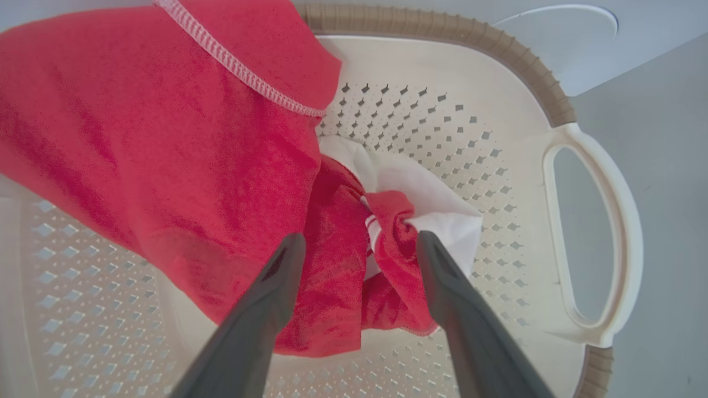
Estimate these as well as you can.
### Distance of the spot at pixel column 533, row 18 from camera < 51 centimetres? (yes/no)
yes

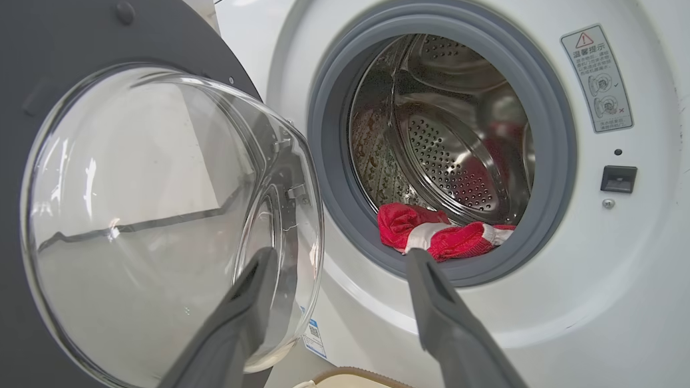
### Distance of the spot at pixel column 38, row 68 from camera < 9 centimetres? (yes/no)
no

